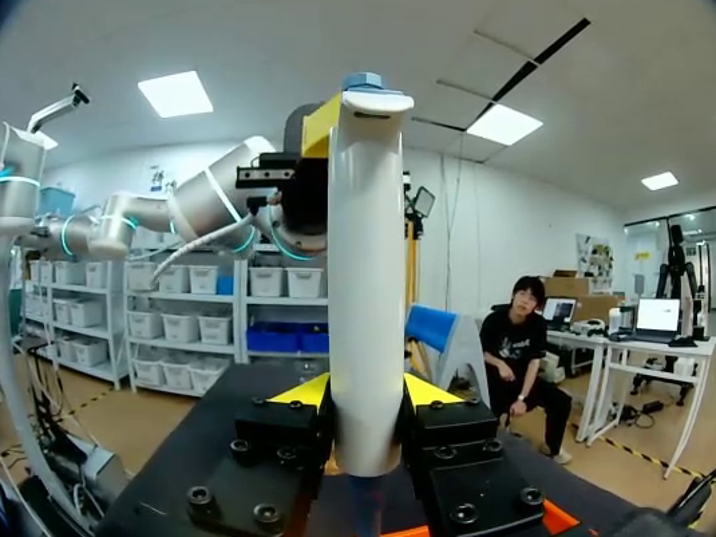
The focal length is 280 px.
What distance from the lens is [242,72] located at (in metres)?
1.69

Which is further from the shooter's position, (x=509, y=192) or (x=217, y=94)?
(x=509, y=192)

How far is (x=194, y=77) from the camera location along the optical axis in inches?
61.13

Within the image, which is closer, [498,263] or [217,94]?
[217,94]

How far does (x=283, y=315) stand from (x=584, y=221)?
4.66 meters

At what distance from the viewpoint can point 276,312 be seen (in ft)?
8.70

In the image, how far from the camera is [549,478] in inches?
10.61

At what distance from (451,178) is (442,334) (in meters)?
3.02

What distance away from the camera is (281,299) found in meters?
2.15

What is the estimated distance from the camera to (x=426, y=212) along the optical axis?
7.400 feet

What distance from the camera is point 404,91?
198.8cm

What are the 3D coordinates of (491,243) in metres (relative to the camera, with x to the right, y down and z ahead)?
(1.596, -0.311, 3.106)

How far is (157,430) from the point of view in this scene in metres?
1.37

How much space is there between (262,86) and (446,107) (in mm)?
1600

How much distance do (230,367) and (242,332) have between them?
125.3cm

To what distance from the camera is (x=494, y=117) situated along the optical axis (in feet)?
7.00

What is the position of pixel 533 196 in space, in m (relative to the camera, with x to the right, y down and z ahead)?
(2.427, -1.022, 3.298)

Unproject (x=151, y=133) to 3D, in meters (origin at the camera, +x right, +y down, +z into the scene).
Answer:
(-2.309, -1.509, 2.254)

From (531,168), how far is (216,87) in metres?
3.73

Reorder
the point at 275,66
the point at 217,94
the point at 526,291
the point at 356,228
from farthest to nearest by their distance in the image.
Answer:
the point at 217,94 → the point at 275,66 → the point at 526,291 → the point at 356,228

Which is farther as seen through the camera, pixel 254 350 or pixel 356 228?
pixel 254 350

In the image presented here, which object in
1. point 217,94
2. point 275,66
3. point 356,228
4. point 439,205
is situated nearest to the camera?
point 356,228

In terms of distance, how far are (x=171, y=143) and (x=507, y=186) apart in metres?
4.20
